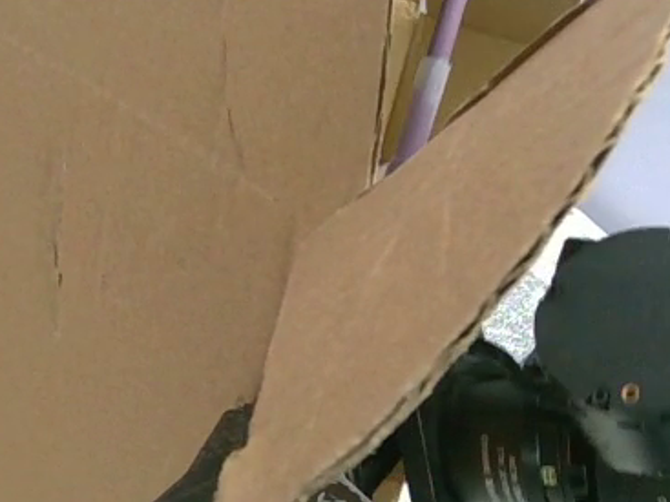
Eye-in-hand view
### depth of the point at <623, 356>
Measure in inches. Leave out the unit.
8.1

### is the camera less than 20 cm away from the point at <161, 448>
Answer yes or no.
yes

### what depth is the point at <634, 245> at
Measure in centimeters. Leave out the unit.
22.0

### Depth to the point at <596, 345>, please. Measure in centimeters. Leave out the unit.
20.9

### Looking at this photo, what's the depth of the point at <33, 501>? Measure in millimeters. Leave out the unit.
180

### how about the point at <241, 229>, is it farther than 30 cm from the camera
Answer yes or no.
no

